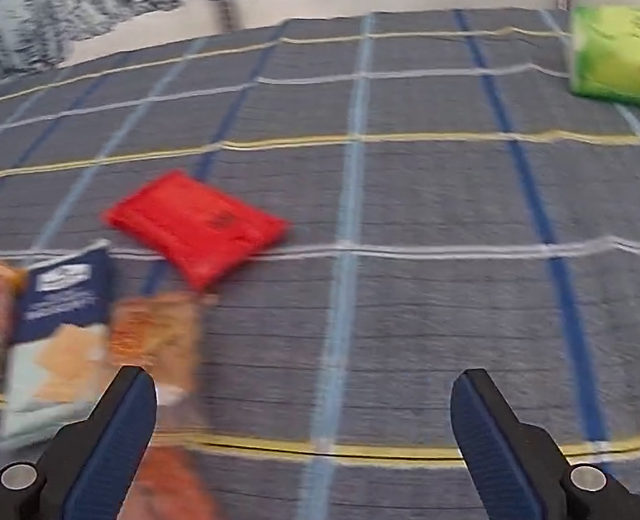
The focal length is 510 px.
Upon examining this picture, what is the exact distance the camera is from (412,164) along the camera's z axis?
1.001 ft

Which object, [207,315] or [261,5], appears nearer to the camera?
[207,315]

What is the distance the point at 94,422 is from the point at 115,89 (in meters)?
0.496

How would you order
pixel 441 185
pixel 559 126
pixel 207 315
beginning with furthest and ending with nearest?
pixel 559 126
pixel 441 185
pixel 207 315

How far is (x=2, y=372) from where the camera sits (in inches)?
8.62

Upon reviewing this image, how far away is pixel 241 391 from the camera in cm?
20.5

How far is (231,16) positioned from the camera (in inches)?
27.00

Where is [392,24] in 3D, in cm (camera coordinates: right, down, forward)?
(8.1, -25.6, 51.0)

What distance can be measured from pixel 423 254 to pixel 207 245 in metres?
0.109

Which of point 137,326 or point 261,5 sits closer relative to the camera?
point 137,326

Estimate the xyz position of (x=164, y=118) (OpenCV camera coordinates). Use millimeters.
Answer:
(-134, -122, 413)

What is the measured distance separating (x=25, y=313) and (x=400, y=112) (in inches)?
11.01

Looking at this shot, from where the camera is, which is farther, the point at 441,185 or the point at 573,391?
the point at 441,185

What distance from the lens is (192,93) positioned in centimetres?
44.4

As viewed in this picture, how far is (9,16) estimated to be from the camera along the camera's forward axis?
0.667 metres

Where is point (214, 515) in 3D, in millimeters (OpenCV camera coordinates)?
(-34, 86, 152)

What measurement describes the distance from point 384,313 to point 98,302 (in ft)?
0.451

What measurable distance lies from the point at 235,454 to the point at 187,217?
14.3 cm

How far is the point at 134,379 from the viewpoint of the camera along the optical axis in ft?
0.326

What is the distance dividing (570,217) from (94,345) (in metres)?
0.247

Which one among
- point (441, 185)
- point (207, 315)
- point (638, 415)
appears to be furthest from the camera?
point (441, 185)

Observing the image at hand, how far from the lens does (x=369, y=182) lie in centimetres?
29.7

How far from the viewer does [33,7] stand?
0.661 metres
